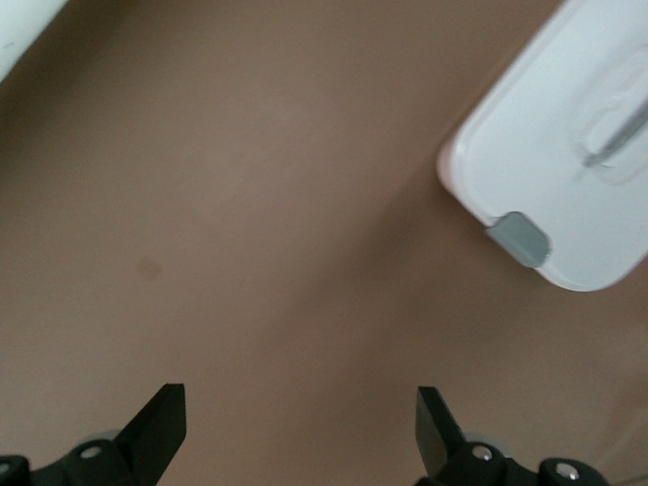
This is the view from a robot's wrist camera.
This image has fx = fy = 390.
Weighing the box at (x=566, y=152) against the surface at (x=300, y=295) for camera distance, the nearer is the box at (x=566, y=152).
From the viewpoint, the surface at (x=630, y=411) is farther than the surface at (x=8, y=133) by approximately 13.3 centimeters.
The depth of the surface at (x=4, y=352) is 53.4 centimeters.
